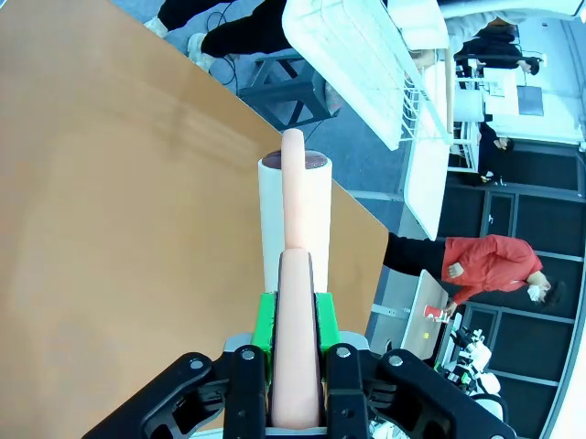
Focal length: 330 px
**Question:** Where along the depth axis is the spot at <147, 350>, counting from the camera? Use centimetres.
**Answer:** Looks like 43.6 cm.

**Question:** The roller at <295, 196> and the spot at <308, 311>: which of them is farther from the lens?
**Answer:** The roller at <295, 196> lies farther out.

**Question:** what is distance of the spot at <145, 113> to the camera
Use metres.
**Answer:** About 0.397 m from the camera.

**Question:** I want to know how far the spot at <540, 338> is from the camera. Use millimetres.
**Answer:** Around 3152 mm.

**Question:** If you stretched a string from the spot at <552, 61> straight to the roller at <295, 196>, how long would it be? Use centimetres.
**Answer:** My estimate is 535.4 cm.

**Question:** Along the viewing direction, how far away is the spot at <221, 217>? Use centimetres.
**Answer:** 52.7 cm, roughly.

